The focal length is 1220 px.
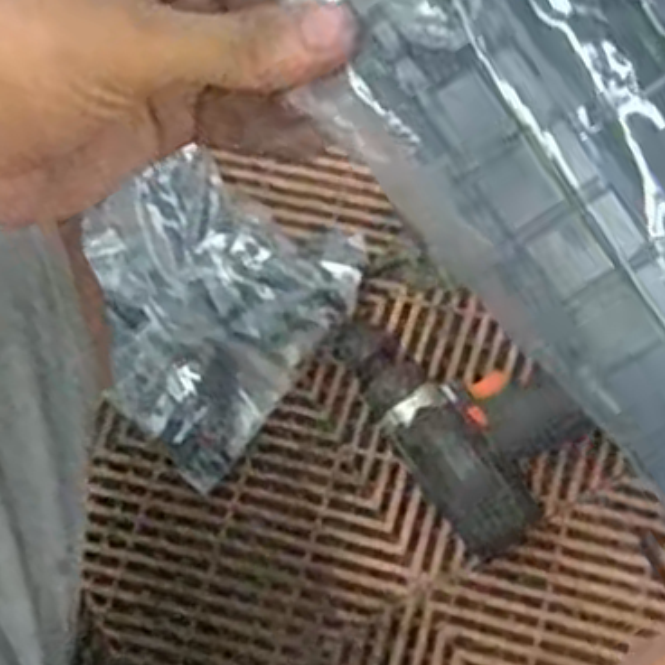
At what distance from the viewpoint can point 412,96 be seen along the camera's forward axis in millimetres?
337

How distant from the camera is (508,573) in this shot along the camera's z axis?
2.665 ft

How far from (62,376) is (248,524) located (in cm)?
32.4

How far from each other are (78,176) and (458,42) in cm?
11.5

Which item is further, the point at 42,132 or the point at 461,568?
the point at 461,568

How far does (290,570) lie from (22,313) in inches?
14.05

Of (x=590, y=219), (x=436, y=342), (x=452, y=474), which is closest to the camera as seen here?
(x=590, y=219)

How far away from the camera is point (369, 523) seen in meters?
0.84

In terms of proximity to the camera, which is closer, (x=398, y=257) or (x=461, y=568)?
(x=461, y=568)

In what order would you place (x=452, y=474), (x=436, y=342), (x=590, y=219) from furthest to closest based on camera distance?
(x=436, y=342) → (x=452, y=474) → (x=590, y=219)

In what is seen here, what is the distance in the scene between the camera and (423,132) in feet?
1.12

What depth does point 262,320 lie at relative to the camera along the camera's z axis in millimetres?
847

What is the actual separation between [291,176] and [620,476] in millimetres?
350

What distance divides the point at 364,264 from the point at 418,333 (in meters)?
0.07

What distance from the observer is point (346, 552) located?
834 millimetres

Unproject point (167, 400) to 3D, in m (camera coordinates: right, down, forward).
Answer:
(-0.114, 0.047, 0.856)

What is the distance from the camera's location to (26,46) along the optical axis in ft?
1.04

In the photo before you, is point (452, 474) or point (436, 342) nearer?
point (452, 474)

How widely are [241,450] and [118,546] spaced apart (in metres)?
0.10

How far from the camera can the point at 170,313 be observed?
88.0 centimetres

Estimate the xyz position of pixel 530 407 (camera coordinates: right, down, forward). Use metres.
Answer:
(0.137, 0.052, 0.832)

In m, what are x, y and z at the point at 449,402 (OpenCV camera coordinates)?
(0.078, 0.046, 0.803)

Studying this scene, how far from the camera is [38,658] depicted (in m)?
0.53
